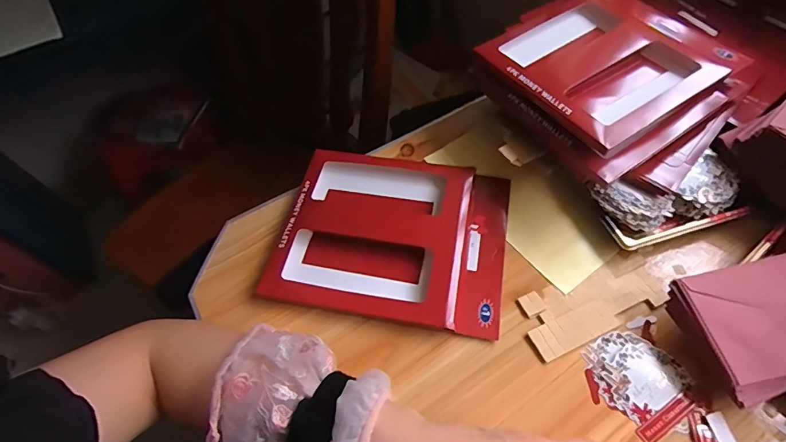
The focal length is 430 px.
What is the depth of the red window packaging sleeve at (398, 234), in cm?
45.3
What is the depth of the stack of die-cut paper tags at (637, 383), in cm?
37.2
